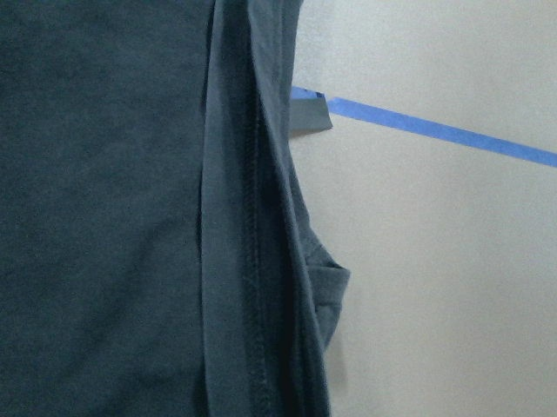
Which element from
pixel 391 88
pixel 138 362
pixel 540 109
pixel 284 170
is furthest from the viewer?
pixel 540 109

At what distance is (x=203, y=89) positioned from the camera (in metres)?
0.181

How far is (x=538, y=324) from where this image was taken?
0.756 feet

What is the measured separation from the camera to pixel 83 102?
15.9 cm

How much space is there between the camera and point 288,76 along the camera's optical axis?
0.197 m

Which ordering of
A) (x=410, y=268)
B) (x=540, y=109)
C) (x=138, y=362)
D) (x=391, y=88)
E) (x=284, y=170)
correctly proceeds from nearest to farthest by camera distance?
1. (x=138, y=362)
2. (x=284, y=170)
3. (x=410, y=268)
4. (x=391, y=88)
5. (x=540, y=109)

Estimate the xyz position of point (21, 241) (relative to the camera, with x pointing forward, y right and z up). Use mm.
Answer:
(141, -91, -12)

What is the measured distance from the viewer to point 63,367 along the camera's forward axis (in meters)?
0.137

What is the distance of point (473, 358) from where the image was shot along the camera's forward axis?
20.9 cm

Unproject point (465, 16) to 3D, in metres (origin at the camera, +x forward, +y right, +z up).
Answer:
(0.268, 0.124, 0.128)

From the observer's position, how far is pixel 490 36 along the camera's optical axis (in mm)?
273

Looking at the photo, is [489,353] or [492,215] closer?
[489,353]

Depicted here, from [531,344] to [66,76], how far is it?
26.8 centimetres

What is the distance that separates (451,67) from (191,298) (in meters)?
0.209

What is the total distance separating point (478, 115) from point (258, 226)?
16.8cm

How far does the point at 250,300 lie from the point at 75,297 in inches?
2.53

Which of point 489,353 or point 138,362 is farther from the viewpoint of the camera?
point 489,353

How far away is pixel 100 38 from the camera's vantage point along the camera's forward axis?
167mm

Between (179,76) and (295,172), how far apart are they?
6.7 centimetres

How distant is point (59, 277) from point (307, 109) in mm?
132

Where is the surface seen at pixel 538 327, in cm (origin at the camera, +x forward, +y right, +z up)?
(23.0, 14.8, -6.9)

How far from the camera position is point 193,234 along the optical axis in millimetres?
165

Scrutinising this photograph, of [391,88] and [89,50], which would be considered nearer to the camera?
[89,50]
